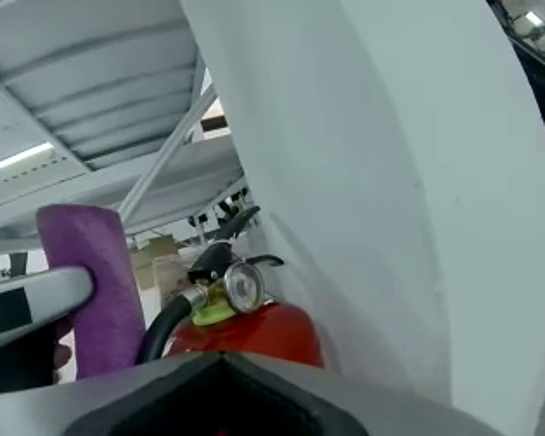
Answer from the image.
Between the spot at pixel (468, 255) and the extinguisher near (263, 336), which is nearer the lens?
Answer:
Should be the spot at pixel (468, 255).
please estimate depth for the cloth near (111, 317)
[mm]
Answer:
Roughly 128 millimeters from the viewpoint.
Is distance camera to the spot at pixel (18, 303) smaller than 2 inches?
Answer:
No
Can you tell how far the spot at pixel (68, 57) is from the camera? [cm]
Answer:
47.7 centimeters.
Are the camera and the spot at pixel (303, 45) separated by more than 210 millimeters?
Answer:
No
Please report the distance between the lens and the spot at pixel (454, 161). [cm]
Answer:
Estimated at 11.3 centimeters.
